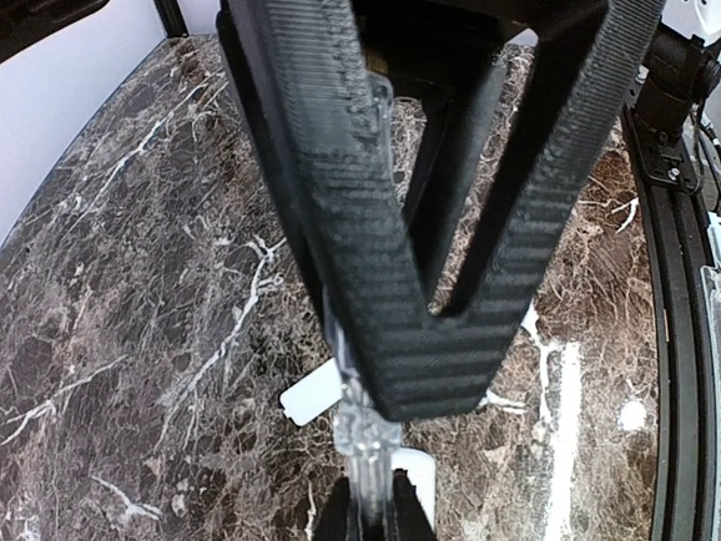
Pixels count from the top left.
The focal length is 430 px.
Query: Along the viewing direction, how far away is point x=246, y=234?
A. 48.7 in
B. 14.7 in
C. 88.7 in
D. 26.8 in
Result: B
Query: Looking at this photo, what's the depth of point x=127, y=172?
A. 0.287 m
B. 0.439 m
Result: B
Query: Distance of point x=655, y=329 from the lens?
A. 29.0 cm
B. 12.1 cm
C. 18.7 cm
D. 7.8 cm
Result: A
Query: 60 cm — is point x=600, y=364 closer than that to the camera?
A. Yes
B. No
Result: A
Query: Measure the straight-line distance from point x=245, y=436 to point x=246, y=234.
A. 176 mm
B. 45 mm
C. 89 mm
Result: A
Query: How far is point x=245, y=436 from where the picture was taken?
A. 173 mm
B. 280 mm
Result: B
